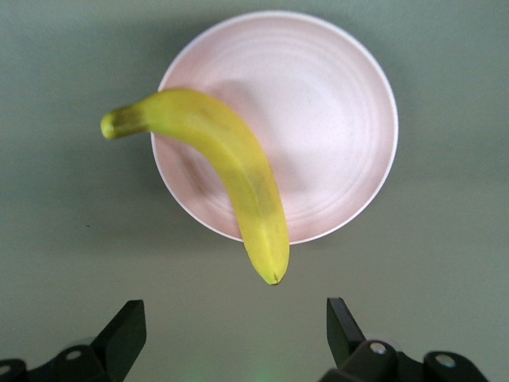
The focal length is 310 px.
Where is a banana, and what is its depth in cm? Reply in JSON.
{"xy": [188, 115], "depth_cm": 22.4}
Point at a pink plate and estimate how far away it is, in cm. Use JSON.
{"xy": [312, 93], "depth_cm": 24.3}
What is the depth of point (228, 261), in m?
0.343
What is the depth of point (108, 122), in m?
0.226
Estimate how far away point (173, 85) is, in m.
0.240
